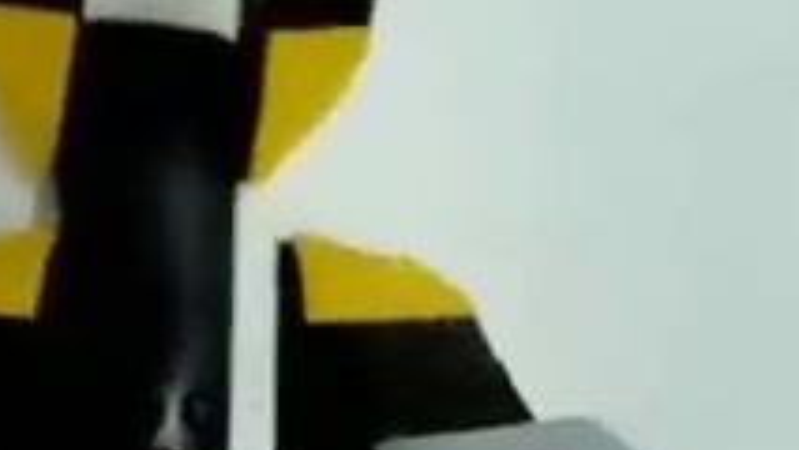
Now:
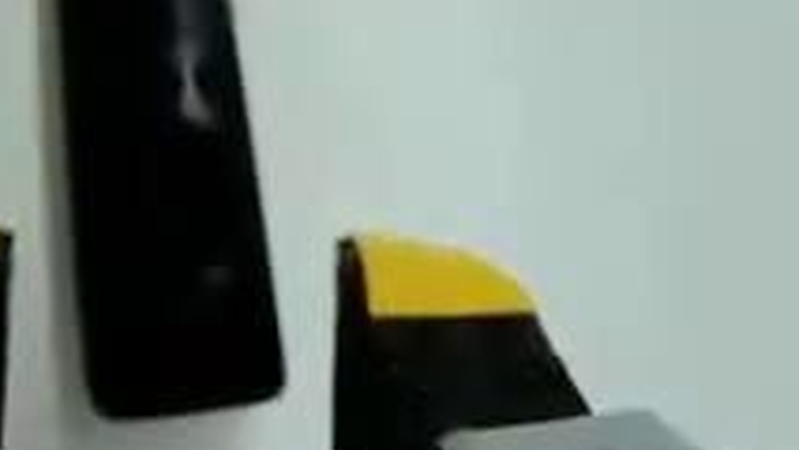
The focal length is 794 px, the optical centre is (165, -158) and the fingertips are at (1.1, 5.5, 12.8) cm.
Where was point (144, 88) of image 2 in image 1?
[125, 413]
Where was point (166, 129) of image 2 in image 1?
out of view
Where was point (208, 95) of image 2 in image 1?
[190, 422]
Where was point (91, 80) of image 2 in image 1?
[72, 378]
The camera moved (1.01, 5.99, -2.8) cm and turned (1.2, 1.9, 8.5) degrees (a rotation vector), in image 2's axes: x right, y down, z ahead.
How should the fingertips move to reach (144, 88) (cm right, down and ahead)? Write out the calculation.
In image 1: (125, 413)
Lens distortion: too large to triangulate
Depth ≈ 15.7 cm
Right of the camera = (x − centre x) × depth / focal length = (144 − 165) × 15.7 / 794 = -0.4 cm
Down from the camera = (y − centre y) × depth / focal length = (88 − (-158)) × 15.7 / 794 = 4.9 cm
From the fingertips = (right, down, depth) − fingertips = (-0.4, 4.9, 15.7) − (1.1, 5.5, 12.8) = (-1.5, -0.6, 2.9) cm
Between the fingers? no
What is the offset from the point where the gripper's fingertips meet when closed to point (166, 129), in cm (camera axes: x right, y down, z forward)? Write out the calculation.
In image 1: out of view, so can't triangulate
Depth ≈ 15.2 cm
Right of the camera ≈ 0.0 cm
Down from the camera ≈ 5.8 cm
From the fingertips = (right, down, depth) − fingertips = (0.0, 5.8, 15.2) − (1.1, 5.5, 12.8) = (-1.1, 0.3, 2.4) cm
Between the fingers? no
